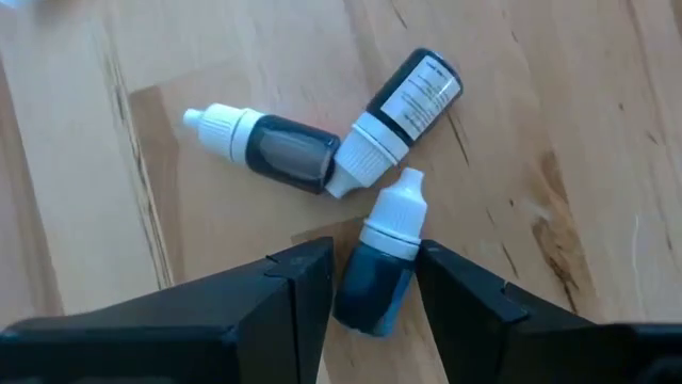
Prompt: is a 0.035 m opening between the fingers too small for the cap located at [394, 223]? (Y/N)
Response: N

Prompt: camera frame: the location of the cap located at [394, 223] relative to the blue-tipped bottle located at [379, 267], as left/right, up/down, forward/back distances?
Response: 0.004 m to the right, 0.012 m up and 0.001 m forward

